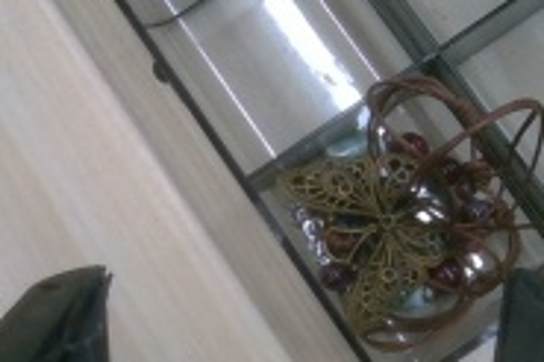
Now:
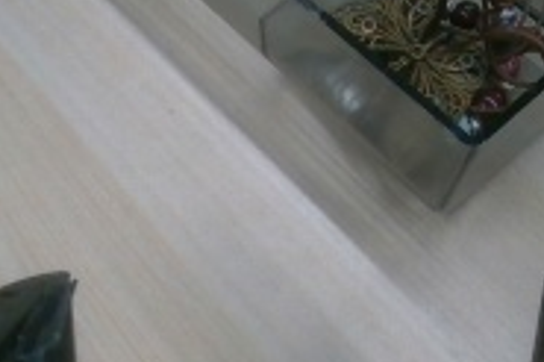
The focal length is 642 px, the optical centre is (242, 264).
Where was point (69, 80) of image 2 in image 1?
[62, 169]
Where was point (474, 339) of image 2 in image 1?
out of view
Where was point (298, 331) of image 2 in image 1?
out of view
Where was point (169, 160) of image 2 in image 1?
[148, 270]
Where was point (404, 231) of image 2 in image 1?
out of view
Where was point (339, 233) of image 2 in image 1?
out of view
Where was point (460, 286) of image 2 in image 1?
out of view
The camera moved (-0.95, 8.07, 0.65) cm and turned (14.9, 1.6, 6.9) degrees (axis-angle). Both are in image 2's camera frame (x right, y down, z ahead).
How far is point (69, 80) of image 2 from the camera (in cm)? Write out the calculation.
Same point in image 1: (62, 169)
Lens distortion: small
Corrected for the turn = (62, 169) rotated by (-14.9, -1.6, -6.9) degrees = (42, 360)
Parallax in y = 360 - 80 = 280 px
Pixels from centre = 360 - 264 = 96 px
Depth = (focal length · move down - pixels from centre · move ahead) / parallax = (642 · 8.07 - 96 · 0.65) / 280 = (5180.94 - 62.4) / 280 = 5118.54 / 280 = 18.3 cm
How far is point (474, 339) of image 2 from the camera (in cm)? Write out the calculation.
Same point in image 1: out of view, so can't triangulate
Depth ≈ 15.1 cm
